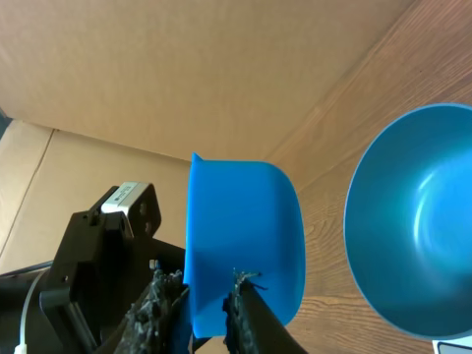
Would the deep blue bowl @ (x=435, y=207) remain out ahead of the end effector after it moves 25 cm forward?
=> No.
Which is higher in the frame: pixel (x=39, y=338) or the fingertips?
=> The fingertips.
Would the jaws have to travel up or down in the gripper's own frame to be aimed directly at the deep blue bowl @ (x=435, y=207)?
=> down
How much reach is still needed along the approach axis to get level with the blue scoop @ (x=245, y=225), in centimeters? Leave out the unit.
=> 3.0
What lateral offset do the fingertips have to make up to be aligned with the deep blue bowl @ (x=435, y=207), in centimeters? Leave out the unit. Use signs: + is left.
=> -20.6
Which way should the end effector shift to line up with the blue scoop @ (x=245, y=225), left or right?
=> right
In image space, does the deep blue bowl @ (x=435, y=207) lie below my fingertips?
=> No.
